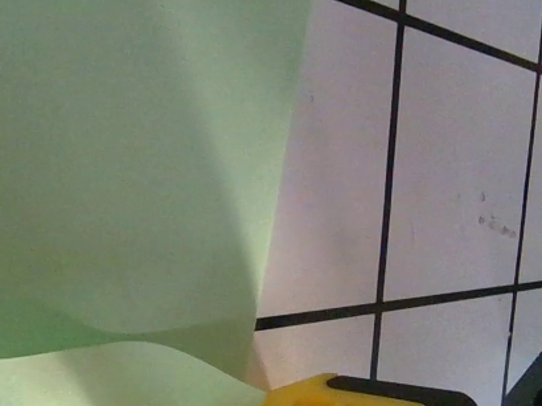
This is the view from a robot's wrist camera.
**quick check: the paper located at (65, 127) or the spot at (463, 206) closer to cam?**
paper located at (65, 127)

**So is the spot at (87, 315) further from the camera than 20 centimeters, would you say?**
Nope.

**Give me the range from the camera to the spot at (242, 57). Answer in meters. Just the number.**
0.145

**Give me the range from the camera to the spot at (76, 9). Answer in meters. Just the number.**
0.115

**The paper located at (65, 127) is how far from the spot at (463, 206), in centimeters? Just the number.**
16.4

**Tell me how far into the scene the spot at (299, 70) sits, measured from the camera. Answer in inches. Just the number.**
6.3

